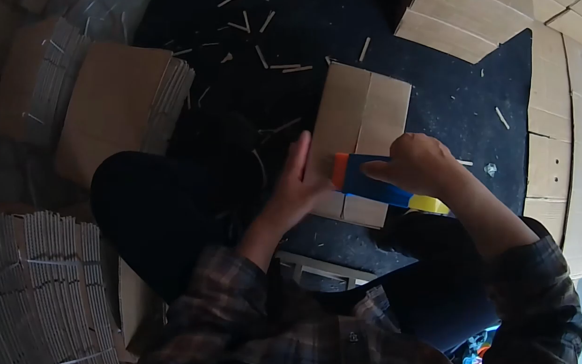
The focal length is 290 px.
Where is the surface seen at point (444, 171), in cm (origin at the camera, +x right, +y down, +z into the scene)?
(15.4, -1.0, 26.4)

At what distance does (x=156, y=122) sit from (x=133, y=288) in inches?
14.75

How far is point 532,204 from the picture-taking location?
0.647 m

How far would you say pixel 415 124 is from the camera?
0.679m

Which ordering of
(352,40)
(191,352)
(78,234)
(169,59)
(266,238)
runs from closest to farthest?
(191,352) → (266,238) → (78,234) → (169,59) → (352,40)

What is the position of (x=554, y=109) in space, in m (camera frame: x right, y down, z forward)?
(0.827, -0.230, 0.615)

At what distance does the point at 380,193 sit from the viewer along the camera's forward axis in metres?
0.354

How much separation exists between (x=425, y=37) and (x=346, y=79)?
0.330 m

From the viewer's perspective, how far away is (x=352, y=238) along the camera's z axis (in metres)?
0.700

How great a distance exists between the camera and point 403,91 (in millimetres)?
436

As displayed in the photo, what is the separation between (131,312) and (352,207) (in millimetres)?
507

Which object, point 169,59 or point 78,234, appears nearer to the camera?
point 78,234

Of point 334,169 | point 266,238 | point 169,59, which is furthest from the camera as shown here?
point 169,59

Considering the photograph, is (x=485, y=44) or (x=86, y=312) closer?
(x=86, y=312)

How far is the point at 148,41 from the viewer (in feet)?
2.383

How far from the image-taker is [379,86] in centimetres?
44.0

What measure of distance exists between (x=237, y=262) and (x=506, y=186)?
0.736 m

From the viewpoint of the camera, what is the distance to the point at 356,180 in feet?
1.265

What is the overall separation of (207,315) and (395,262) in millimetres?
536

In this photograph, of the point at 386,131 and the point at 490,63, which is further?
the point at 490,63

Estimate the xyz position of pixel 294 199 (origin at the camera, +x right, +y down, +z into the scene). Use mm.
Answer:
(5, 23, 397)

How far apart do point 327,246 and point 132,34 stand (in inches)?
33.88

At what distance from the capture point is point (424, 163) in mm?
279
